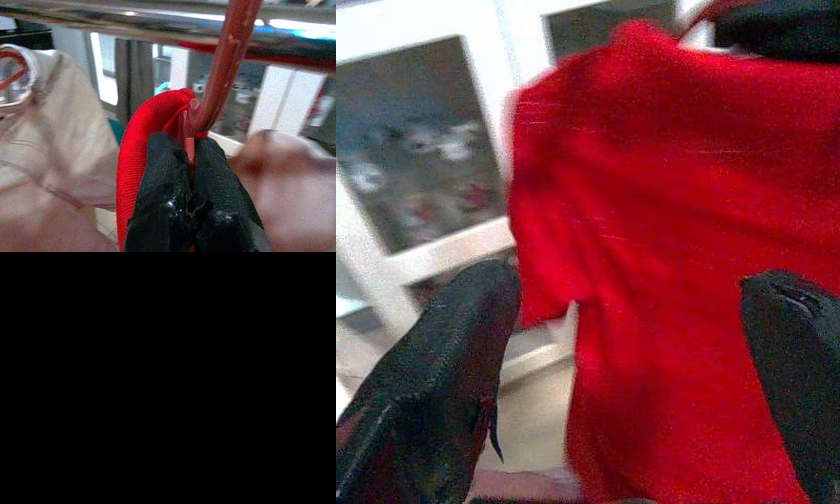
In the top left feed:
Depth to the surface at column 99, row 145, please. 0.426 m
Between the surface at column 224, row 141 and the surface at column 71, row 99, what's the distance? 0.487 m
Work out how far the surface at column 204, row 221 is from the surface at column 175, row 165. 0.018 m
What is the true 3D distance from the surface at column 208, row 141 to the surface at column 99, row 145? 0.376 m
what is distance of the surface at column 204, row 221 to the camera 0.058 m
closest to cam between the surface at column 71, row 99 and the surface at column 224, row 141? The surface at column 71, row 99
between the surface at column 208, row 141 and the surface at column 319, row 114 which is further from camera The surface at column 319, row 114
What's the camera's distance to the surface at column 175, row 165? 0.067 m
